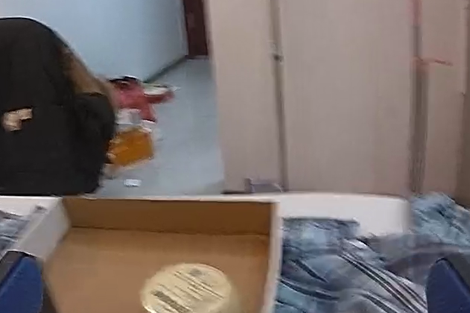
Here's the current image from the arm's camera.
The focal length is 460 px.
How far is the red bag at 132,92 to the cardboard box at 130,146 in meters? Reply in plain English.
Estimated: 0.592 meters.
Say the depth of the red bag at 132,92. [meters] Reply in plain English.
Estimated at 2.876 meters.
